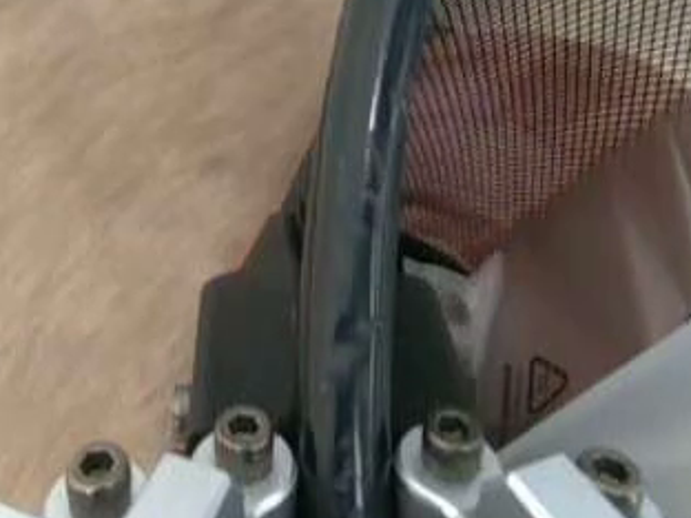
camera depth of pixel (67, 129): 34.3 cm
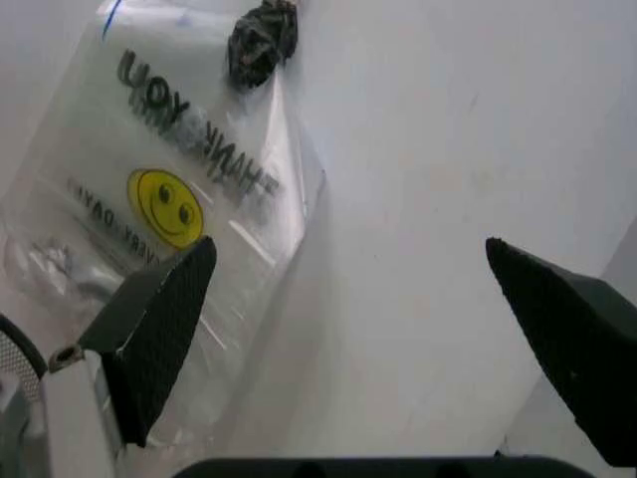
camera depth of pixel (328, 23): 44.1 cm
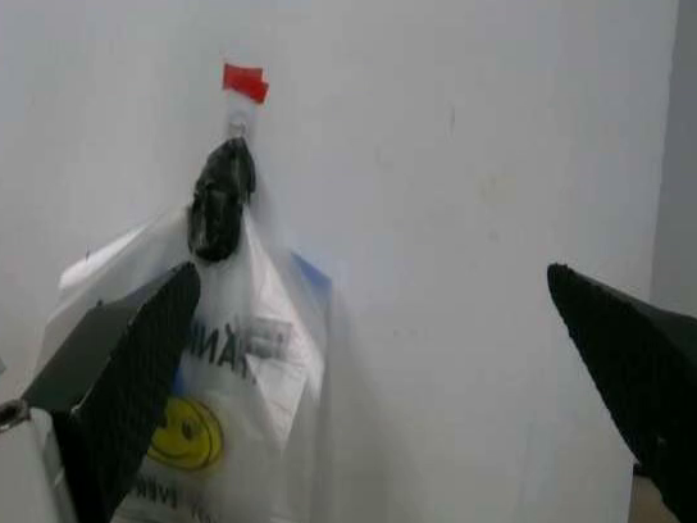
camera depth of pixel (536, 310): 50.0 cm
